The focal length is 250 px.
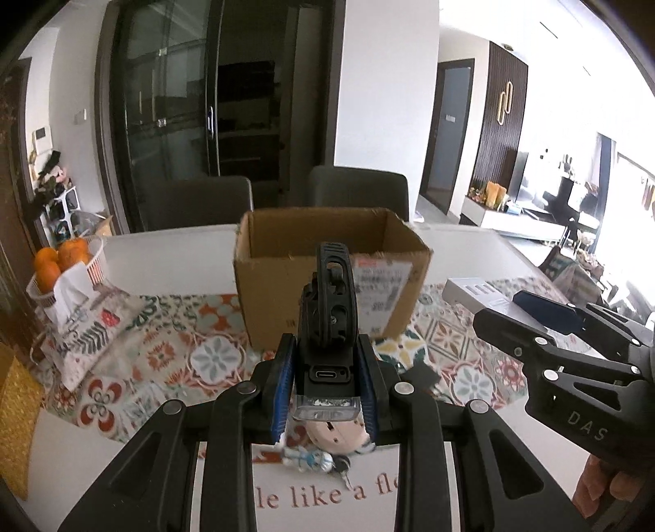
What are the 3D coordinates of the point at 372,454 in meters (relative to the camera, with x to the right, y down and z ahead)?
(0.055, 0.203, 0.234)

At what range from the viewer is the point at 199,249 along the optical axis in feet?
1.831

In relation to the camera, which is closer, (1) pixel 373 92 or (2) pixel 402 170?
(1) pixel 373 92

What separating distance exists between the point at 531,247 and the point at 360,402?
349.1 cm

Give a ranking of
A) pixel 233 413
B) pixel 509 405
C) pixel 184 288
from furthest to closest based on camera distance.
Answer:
1. pixel 184 288
2. pixel 509 405
3. pixel 233 413

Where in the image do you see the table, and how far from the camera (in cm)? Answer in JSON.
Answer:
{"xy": [172, 254], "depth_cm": 53.2}

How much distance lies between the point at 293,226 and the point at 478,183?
2.852 m

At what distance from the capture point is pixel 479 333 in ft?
0.407

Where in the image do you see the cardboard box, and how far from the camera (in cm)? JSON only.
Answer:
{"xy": [273, 293], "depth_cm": 28.1}

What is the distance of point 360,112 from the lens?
120.3cm

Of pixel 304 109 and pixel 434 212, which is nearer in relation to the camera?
pixel 304 109

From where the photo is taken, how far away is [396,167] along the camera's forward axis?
1.448 meters

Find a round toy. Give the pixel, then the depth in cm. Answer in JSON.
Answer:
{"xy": [336, 438], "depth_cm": 22.4}

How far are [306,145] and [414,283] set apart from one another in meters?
1.489

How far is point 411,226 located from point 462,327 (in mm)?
406

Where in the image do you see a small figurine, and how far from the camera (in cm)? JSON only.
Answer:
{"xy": [307, 456], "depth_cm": 21.2}

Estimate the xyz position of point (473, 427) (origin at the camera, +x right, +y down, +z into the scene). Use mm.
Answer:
(45, 45, 56)

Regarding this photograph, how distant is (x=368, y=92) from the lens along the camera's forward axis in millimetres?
1129

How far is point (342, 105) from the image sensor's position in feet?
3.831

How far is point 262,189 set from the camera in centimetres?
301.2

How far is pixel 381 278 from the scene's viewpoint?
0.971 feet
